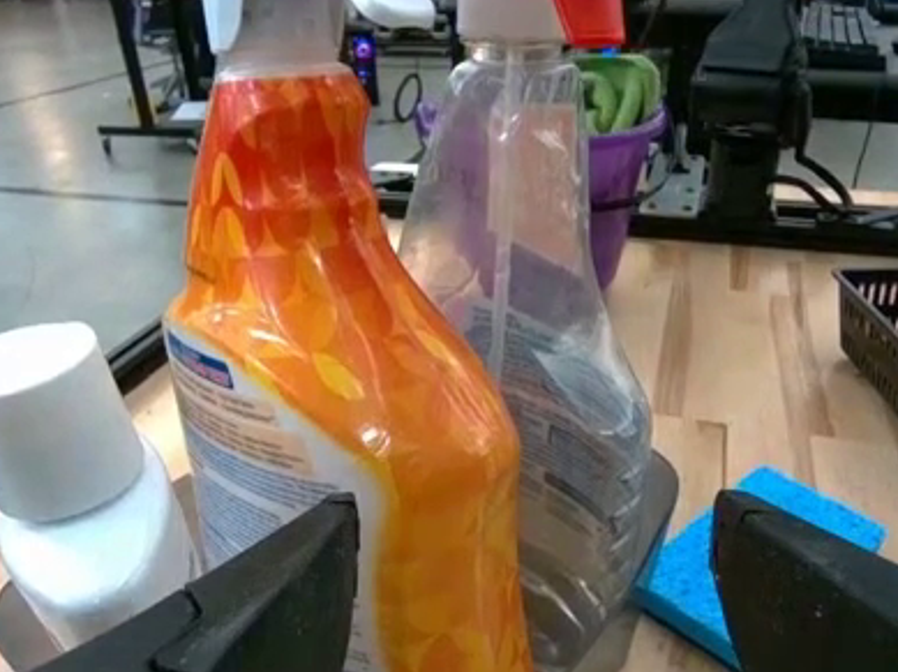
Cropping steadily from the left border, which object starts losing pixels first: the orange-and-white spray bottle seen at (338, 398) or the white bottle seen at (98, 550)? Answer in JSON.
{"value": "the white bottle"}
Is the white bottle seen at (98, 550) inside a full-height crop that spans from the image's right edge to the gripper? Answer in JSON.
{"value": "no"}
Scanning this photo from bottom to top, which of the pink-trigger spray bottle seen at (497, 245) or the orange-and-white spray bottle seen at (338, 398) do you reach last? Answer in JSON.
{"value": "the pink-trigger spray bottle"}
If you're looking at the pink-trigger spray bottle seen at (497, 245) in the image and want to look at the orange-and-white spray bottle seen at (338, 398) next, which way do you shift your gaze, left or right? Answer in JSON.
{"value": "left"}
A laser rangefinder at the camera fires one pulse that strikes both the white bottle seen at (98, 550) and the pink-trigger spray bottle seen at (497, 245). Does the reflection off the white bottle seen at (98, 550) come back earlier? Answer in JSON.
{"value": "yes"}
